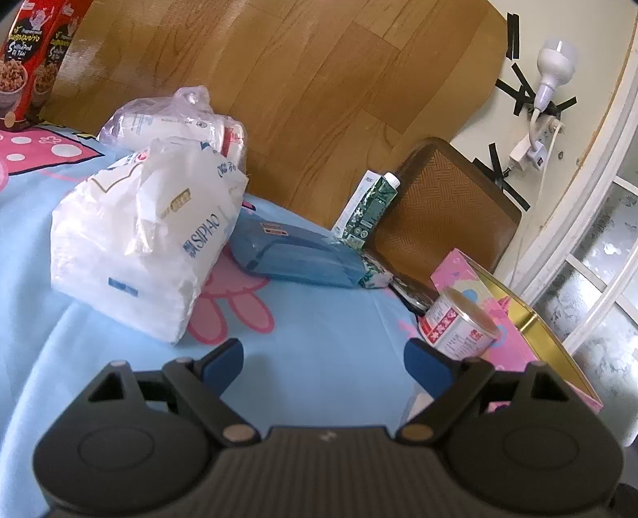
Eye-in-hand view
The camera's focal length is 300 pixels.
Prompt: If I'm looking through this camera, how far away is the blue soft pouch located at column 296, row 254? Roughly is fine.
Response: 258 mm.

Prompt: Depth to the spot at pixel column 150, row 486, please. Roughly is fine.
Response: 37 mm.

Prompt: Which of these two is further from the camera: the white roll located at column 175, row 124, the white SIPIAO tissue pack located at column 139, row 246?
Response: The white roll.

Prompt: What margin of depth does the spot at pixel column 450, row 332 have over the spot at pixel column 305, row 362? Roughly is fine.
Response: 95 mm.

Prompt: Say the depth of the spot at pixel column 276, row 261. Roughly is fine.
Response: 243 mm.

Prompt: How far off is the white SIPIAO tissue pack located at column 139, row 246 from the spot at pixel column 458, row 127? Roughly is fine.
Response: 519 mm.

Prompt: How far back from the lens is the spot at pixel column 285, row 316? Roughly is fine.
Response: 208 mm.

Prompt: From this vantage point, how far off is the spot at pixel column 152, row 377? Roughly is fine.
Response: 81 mm.

